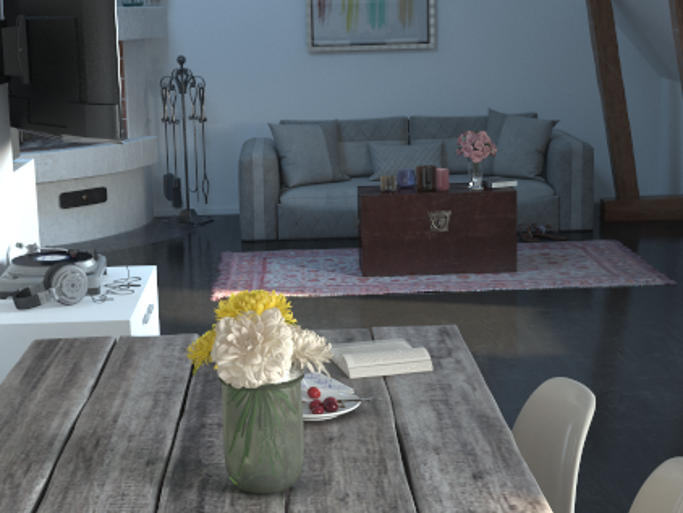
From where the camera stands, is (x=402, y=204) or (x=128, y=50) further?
(x=128, y=50)

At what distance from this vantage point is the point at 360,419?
3003 millimetres

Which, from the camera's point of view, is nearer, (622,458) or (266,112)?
(622,458)

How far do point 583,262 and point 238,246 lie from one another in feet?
7.68

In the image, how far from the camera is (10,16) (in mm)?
6187

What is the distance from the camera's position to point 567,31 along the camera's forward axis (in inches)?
430

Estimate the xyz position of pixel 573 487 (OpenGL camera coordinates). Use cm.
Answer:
(49, -49, -301)

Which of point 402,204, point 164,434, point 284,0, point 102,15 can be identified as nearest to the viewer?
point 164,434

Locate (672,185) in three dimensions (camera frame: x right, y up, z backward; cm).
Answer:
(247, 53, -1079)

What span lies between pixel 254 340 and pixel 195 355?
0.51 feet

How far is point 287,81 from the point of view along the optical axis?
35.8 feet

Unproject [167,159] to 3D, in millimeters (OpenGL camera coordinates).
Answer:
(-1303, 727, -10733)

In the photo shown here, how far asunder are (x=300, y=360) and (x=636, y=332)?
472 cm

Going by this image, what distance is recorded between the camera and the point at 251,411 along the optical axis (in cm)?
252

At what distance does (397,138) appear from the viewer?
34.0 ft

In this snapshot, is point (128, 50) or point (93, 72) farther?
point (128, 50)

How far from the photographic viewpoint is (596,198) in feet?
36.6

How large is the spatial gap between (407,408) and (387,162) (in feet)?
23.4

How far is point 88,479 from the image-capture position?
267cm

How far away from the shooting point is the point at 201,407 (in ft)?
10.3

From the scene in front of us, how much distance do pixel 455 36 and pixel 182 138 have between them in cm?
222

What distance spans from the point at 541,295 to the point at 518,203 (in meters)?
2.06

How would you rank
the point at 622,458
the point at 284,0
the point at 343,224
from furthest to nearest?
the point at 284,0 → the point at 343,224 → the point at 622,458
